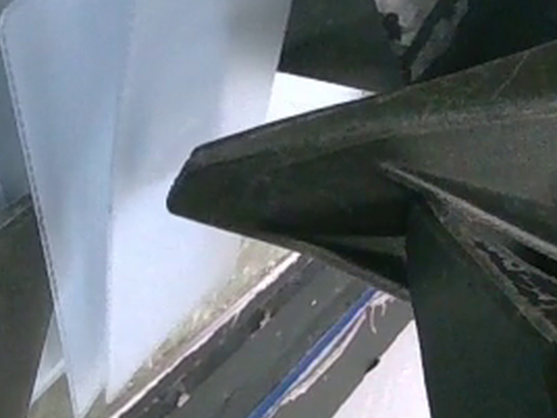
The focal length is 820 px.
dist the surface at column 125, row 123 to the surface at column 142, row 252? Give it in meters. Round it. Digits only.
0.03

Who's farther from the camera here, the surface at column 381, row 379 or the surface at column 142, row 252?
surface at column 381, row 379

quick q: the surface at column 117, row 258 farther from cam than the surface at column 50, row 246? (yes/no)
yes

